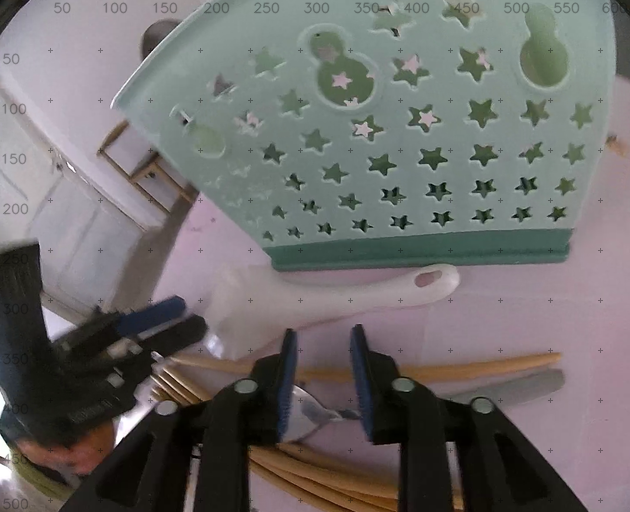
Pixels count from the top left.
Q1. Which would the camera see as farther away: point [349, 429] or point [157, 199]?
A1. Point [157, 199] is further.

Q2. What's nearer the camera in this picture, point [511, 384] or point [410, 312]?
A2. That would be point [511, 384].

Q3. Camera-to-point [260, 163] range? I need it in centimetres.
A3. I'd estimate 11.2 cm.

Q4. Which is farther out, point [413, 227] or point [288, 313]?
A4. My answer is point [288, 313].

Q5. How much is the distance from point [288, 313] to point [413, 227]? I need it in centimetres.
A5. 8.2 cm

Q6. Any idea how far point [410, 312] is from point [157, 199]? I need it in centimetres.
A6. The distance is about 175.7 cm.

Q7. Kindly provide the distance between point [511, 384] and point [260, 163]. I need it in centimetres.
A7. Somewhere around 14.3 cm.

